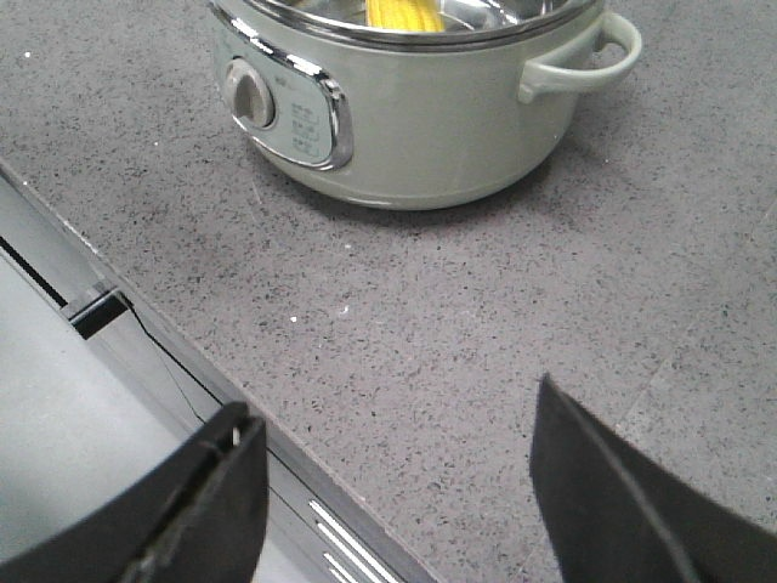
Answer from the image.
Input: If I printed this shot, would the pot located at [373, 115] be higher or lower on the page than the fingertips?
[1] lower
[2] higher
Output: [2] higher
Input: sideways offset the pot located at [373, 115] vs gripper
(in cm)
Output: 1.1 cm to the left
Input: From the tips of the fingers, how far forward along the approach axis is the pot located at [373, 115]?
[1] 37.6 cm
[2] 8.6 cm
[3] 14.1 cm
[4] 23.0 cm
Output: [4] 23.0 cm
